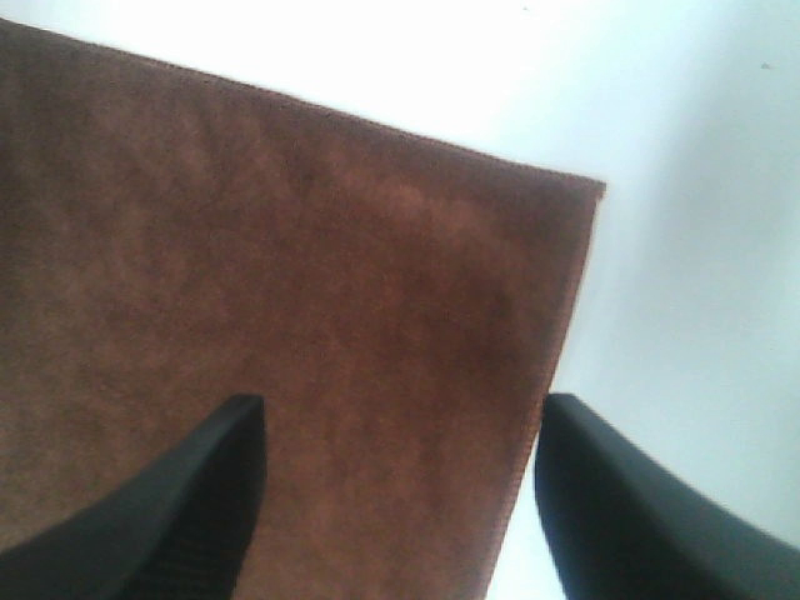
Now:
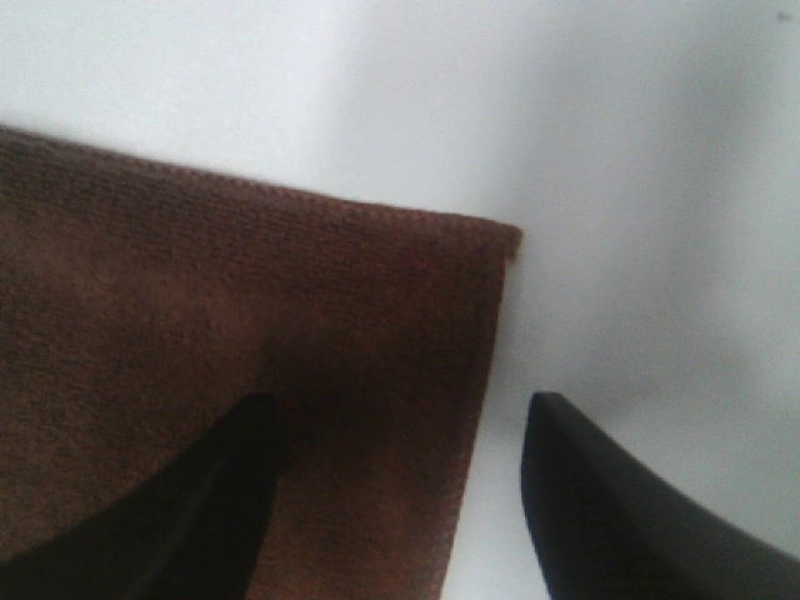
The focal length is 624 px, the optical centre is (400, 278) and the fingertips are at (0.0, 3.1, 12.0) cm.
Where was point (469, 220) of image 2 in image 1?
[568, 175]
